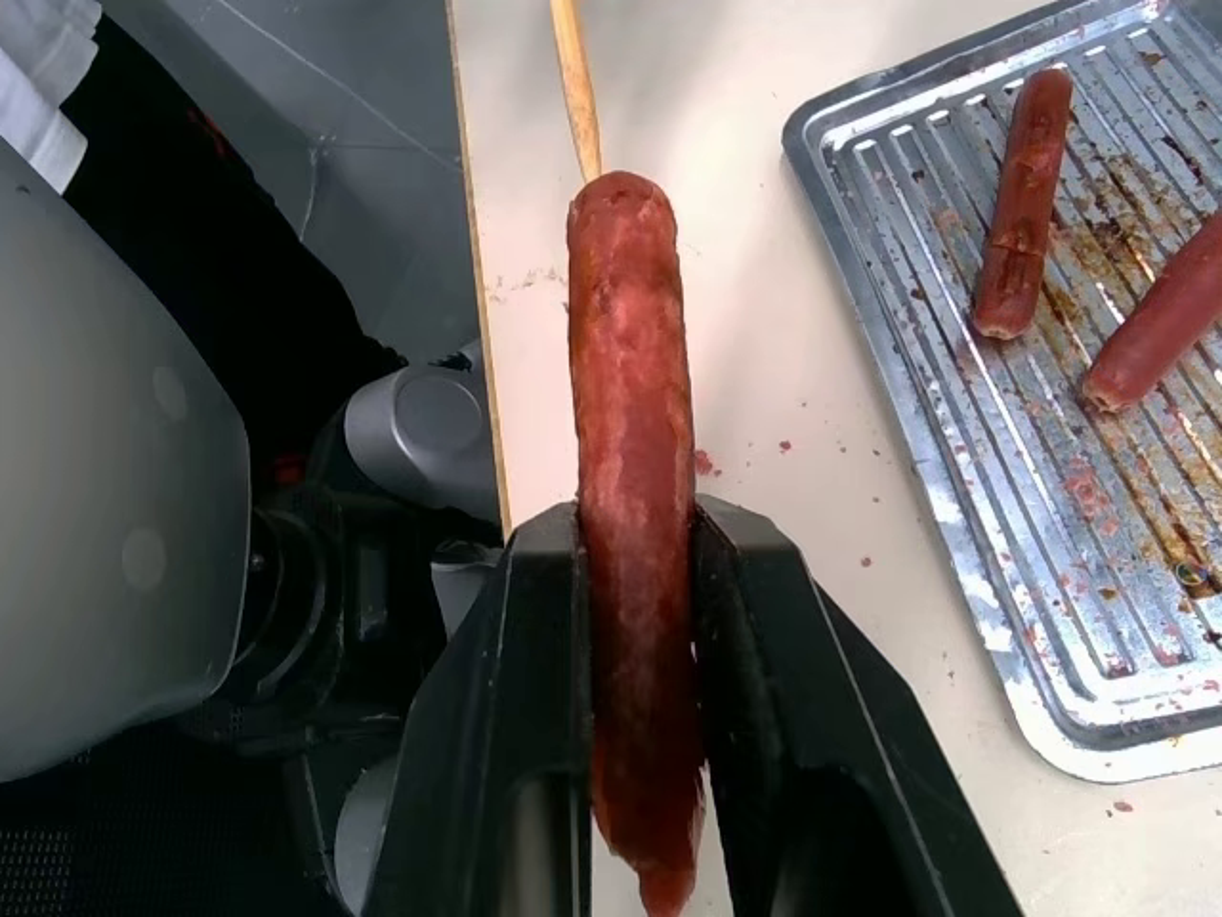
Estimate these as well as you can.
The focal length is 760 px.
The spot occupied by the small reddish-brown cylindrical sausage at pixel x=1007, y=287 is where the tray at pixel x=1079, y=516 needs to end up; what move in the camera's left/right, up/down and forward/back directions gets it there? Give it in cm. Round it. Positive means right and down and forward. Answer in JSON.
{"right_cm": -1, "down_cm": -7, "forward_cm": 1}
Is the small reddish-brown cylindrical sausage slimmer than 2.7 cm? Answer in JSON.
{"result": true}
